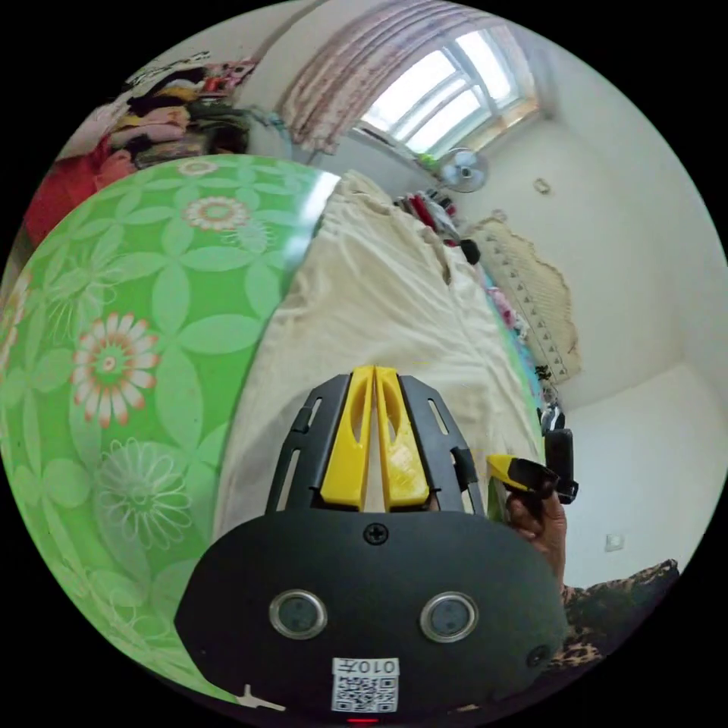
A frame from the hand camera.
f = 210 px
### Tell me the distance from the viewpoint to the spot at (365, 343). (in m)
0.223 m

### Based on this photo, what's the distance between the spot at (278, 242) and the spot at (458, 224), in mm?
3355 mm

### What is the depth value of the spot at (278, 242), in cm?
21.5 cm

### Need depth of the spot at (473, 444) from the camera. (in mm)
254 mm

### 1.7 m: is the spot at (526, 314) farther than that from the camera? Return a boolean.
true

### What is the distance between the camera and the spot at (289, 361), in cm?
17.2 cm

